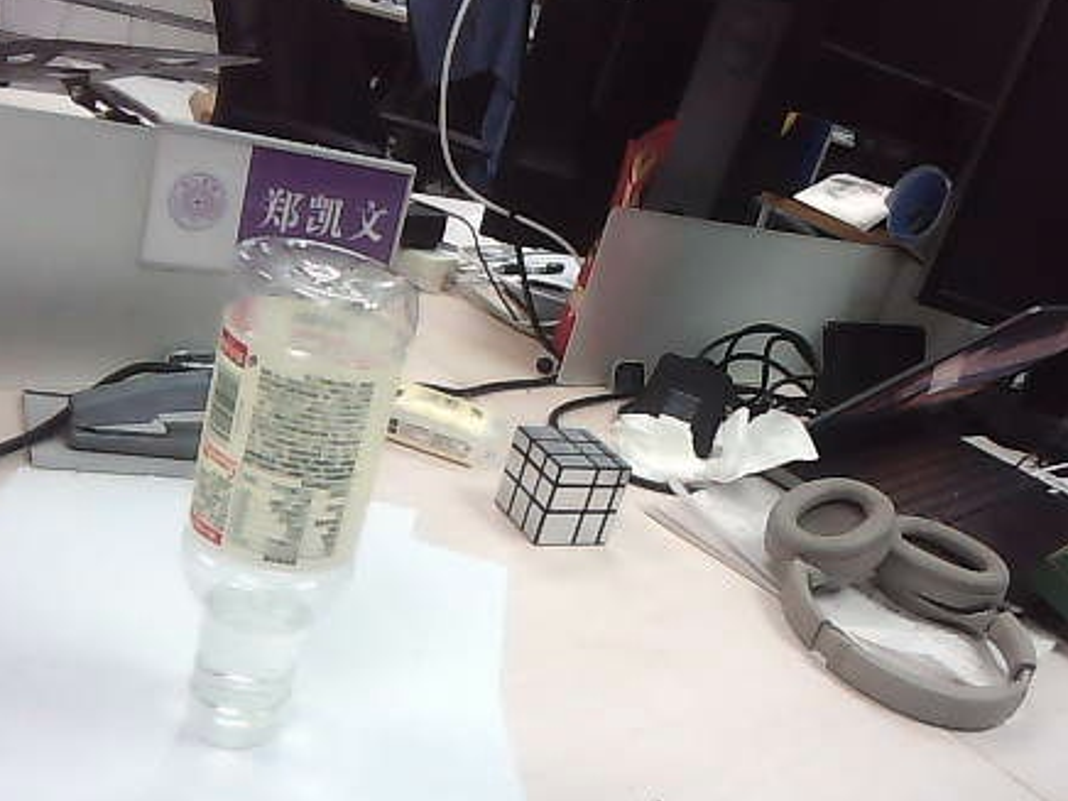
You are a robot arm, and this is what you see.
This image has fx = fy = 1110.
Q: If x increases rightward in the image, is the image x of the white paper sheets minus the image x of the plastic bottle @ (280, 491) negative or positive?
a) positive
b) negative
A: b) negative
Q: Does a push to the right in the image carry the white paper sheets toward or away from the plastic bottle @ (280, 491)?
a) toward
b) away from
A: a) toward
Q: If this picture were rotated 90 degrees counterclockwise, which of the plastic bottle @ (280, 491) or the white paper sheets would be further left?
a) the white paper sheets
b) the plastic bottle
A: b) the plastic bottle
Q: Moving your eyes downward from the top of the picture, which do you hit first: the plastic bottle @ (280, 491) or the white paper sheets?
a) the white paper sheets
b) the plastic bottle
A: b) the plastic bottle
